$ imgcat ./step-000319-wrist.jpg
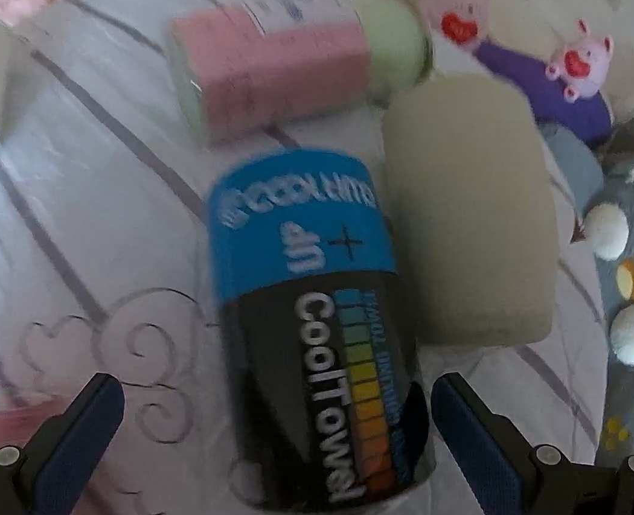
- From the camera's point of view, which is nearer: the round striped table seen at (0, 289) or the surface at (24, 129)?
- The round striped table seen at (0, 289).
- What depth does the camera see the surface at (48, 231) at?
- It's about 14.4 centimetres away.
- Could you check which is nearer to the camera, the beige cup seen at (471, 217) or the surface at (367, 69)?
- Closer: the beige cup seen at (471, 217)
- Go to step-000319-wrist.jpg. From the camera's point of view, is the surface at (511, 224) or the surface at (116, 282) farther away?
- The surface at (116, 282).
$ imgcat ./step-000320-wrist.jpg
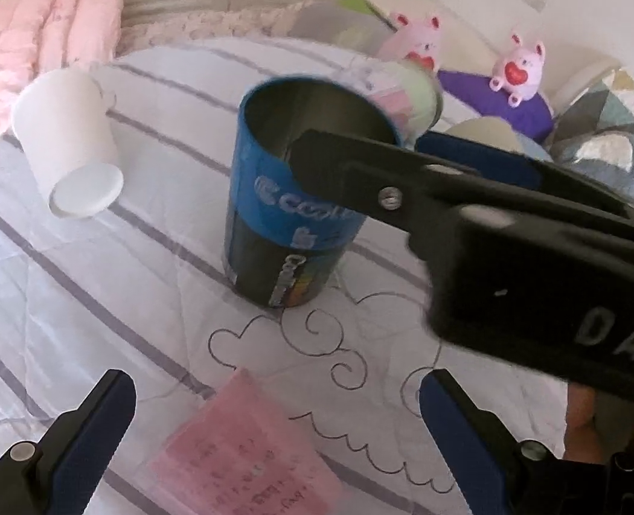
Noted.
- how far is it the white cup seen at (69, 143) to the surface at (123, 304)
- ~10.0 centimetres
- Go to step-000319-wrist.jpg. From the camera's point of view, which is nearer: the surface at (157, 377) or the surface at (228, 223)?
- Looks like the surface at (228, 223).
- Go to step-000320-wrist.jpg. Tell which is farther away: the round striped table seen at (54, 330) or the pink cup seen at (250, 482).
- The farther one is the round striped table.
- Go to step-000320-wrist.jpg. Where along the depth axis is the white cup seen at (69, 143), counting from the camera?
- Somewhere near 17.3 centimetres.
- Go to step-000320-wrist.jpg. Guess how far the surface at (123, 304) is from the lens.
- Somewhere near 18.5 centimetres.
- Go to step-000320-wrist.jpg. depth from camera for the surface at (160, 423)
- 15.9 centimetres from the camera.
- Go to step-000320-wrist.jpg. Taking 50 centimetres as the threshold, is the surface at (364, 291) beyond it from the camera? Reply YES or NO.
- NO
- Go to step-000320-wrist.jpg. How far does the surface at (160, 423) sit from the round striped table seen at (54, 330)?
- About 8.1 centimetres apart.
